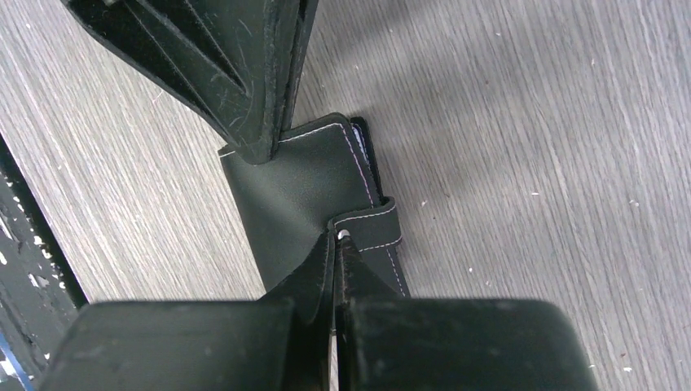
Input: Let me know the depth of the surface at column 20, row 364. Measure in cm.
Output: About 23.1 cm.
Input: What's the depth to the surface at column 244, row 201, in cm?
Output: I'd estimate 16.0 cm.
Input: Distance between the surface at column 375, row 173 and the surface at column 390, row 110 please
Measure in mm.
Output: Roughly 32 mm in a straight line.
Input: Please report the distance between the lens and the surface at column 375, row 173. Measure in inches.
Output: Looks like 7.1 in.
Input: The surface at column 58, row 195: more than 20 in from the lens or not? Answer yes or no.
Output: no
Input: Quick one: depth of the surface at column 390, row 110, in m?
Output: Approximately 0.177 m.
